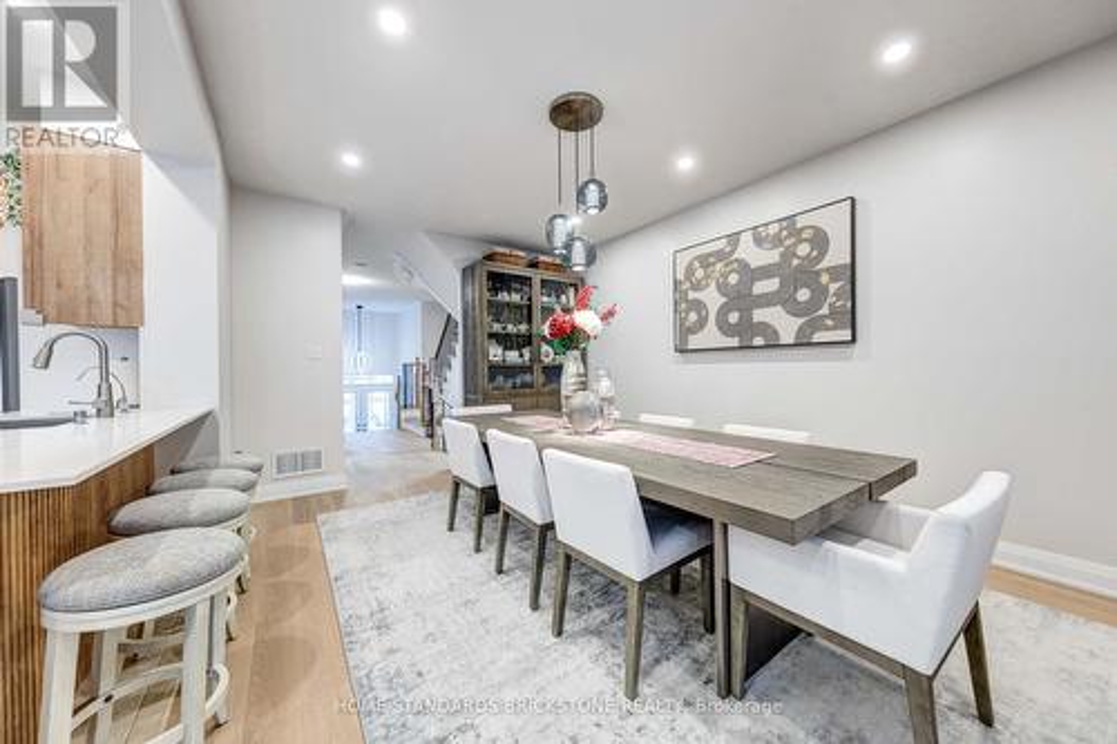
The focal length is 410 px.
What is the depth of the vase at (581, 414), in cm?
227.5
